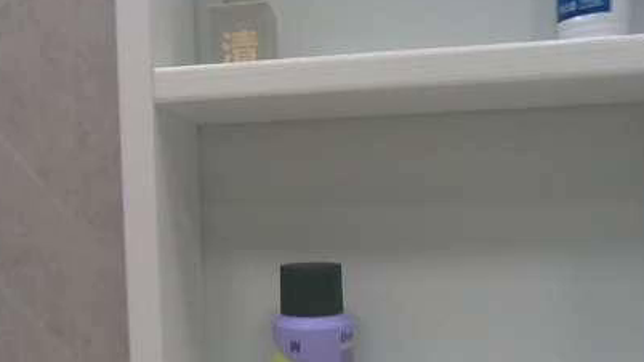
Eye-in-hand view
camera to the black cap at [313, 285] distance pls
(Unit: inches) It's 13.0 inches away.
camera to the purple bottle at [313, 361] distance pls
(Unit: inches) It's 12.9 inches away.
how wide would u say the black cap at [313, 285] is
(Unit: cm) Just about 3.3 centimeters.
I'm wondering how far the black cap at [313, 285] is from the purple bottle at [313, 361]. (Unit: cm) Roughly 3.9 centimeters in a straight line.
